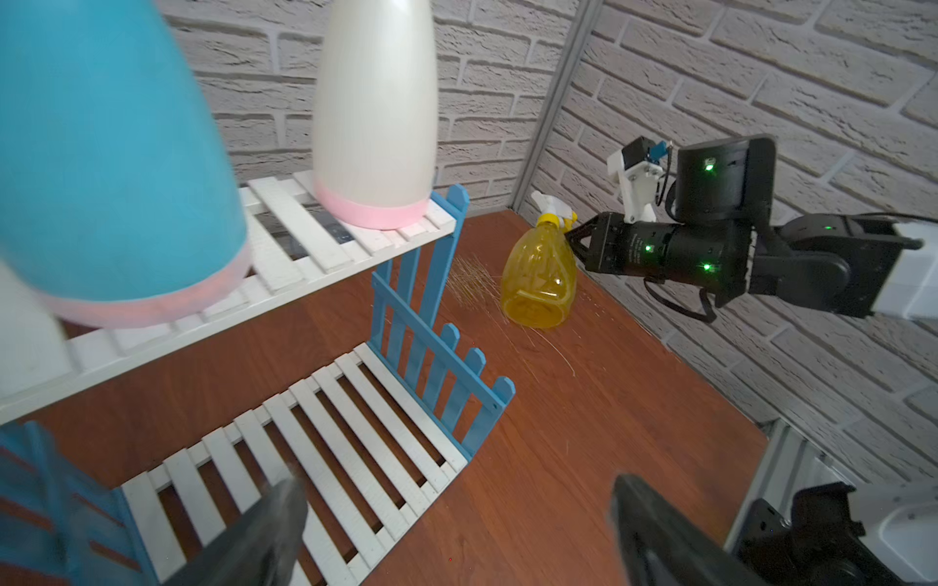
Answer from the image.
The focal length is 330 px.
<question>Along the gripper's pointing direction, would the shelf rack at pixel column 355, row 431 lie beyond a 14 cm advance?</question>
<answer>Yes</answer>
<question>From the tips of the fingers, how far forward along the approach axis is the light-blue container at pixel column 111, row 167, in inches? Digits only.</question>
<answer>2.0</answer>
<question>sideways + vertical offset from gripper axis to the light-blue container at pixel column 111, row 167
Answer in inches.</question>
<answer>4.4 to the left, 3.0 up</answer>
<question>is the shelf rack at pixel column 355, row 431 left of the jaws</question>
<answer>Yes</answer>
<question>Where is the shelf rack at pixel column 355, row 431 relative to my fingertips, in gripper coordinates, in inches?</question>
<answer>5.0 to the left, 8.7 down, 8.9 forward</answer>
